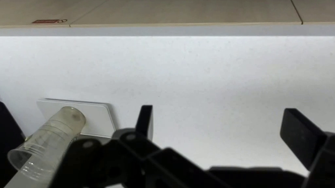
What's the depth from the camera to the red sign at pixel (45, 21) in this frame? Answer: 53.1 cm.
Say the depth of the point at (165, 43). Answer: 41.0 cm.
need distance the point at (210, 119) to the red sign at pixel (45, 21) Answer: 41.4 cm.
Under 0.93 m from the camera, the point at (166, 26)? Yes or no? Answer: Yes.
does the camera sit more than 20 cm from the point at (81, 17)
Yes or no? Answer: Yes.
